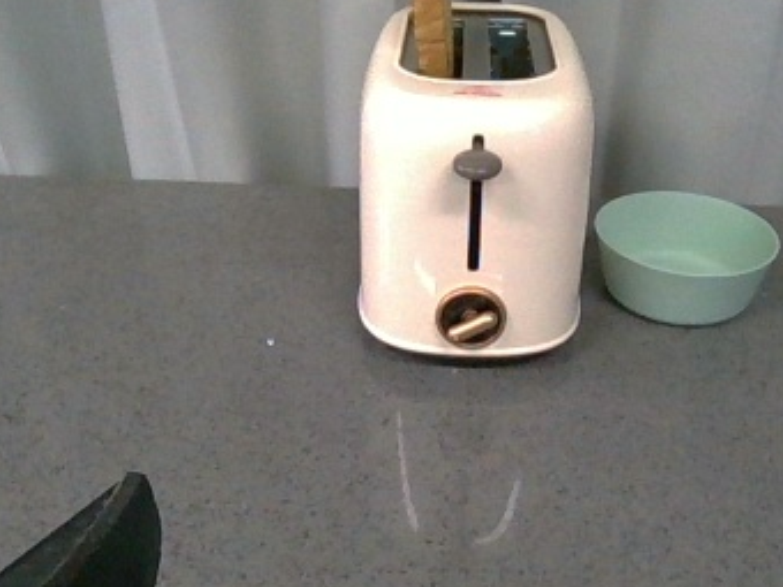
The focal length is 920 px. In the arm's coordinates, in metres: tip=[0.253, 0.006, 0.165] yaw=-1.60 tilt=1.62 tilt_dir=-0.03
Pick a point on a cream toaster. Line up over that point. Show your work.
Cream toaster: at (473, 183)
Where the gripper would land: below the picture
Offset right in the picture: about 0.015 m
Offset up in the picture: about 0.369 m
Picture right, in the arm's axes = (cos(yaw), sin(yaw)) = (cos(-1.60), sin(-1.60)) = (-0.029, -1.000)
Picture up, in the arm's axes = (-sin(yaw), cos(yaw)) = (1.000, -0.029)
Move = offset right * picture right + offset up * picture up = 0.015 * (-0.029, -1.000) + 0.369 * (1.000, -0.029) = (0.369, -0.026) m
Target = tip + move = (0.253, 0.006) + (0.369, -0.026) = (0.622, -0.020) m
Distance to move = sqrt(0.369^2 + (-0.026)^2) = 0.370 m
Already lined up (within 0.02 m)? 0.370 >= 0.02, so no
